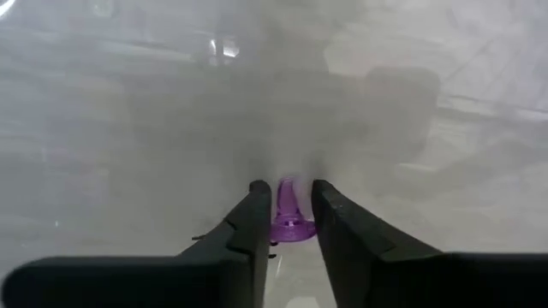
1. How far is the purple trinket from the end effector fingertips? Use mm.
9
